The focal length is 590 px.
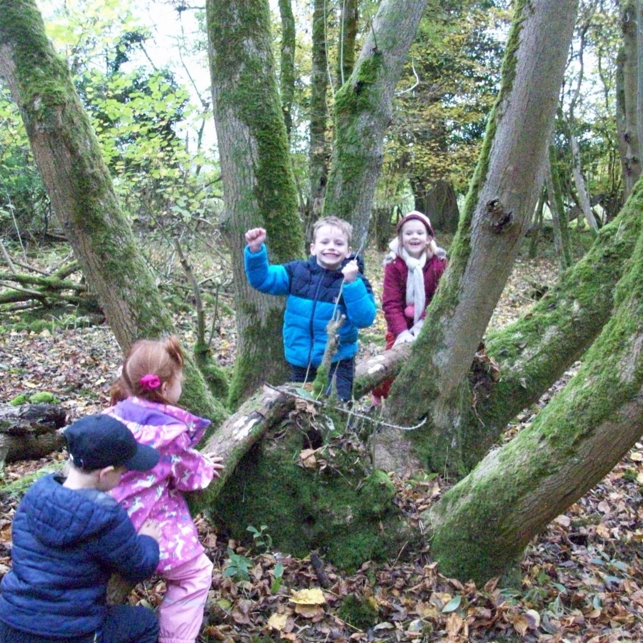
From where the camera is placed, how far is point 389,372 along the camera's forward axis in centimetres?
501

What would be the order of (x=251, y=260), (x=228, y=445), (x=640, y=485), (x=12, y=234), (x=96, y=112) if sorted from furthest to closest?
(x=12, y=234) > (x=96, y=112) > (x=640, y=485) > (x=251, y=260) > (x=228, y=445)

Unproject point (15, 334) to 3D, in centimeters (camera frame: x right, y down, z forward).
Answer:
(-481, 20, 936)

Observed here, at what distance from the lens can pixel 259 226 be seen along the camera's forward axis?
4.88 meters

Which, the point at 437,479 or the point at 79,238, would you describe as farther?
the point at 437,479

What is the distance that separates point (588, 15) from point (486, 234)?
928 cm

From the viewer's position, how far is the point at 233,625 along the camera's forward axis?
2898 mm

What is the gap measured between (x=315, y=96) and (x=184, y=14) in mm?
5918

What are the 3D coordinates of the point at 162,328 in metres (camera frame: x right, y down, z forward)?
(-1.01, 0.04, 3.78)

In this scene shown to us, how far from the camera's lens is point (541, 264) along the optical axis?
65.7ft

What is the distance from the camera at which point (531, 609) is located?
10.5 ft

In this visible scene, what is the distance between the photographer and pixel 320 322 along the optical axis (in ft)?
14.2

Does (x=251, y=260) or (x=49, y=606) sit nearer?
(x=49, y=606)

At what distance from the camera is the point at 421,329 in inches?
175

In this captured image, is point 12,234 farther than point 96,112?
Yes

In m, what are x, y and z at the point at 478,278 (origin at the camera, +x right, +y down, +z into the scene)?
(1.08, -0.29, 4.10)

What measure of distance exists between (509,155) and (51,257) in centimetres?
1126

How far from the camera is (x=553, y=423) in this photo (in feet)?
9.41

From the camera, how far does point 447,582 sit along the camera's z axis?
10.8 ft

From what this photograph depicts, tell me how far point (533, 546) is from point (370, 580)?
4.37 ft

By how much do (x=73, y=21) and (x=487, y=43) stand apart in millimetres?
14209

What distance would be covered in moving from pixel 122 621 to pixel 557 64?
382 centimetres

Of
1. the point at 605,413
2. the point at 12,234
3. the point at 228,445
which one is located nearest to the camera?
the point at 605,413
